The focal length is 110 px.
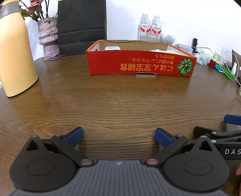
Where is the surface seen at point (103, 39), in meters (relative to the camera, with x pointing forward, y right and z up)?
(0.480, -0.084, 0.299)

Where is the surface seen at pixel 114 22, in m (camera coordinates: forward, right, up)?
(0.522, -0.037, 0.447)

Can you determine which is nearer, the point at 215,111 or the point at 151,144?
the point at 151,144

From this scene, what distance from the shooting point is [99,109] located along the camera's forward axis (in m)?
0.20

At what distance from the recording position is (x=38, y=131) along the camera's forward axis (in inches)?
5.86

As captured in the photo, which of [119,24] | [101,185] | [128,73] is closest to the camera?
[101,185]

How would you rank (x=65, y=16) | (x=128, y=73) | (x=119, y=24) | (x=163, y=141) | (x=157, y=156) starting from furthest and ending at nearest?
1. (x=119, y=24)
2. (x=65, y=16)
3. (x=128, y=73)
4. (x=163, y=141)
5. (x=157, y=156)

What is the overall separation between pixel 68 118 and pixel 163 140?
0.15 meters

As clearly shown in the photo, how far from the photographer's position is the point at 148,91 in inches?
9.56

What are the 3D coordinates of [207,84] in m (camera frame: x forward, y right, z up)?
(0.296, 0.292, 0.059)

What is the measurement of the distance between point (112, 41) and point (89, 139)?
42.7 cm

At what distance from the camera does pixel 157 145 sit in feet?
0.46

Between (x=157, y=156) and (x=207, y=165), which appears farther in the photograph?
(x=157, y=156)

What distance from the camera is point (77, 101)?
0.702 feet

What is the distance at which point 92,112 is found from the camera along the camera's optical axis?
19.0 centimetres

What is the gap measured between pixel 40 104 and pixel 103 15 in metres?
0.46

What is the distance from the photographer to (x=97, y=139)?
0.15 m

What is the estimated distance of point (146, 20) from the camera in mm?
482

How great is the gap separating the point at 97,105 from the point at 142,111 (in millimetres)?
81

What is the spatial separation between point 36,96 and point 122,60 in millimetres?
240

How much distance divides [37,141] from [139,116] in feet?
0.50

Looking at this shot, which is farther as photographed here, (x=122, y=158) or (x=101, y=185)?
(x=122, y=158)

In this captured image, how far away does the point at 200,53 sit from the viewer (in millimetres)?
498
